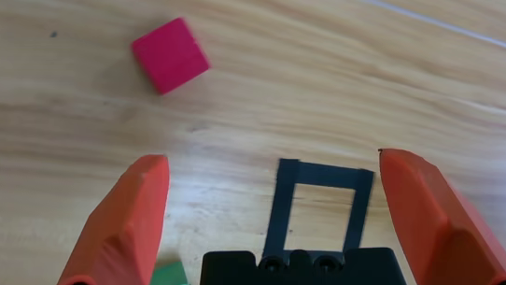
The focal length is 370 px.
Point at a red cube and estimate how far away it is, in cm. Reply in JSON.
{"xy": [169, 53], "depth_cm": 24.7}
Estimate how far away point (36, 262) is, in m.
0.27
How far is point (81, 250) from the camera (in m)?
0.09
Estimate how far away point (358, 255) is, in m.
0.08
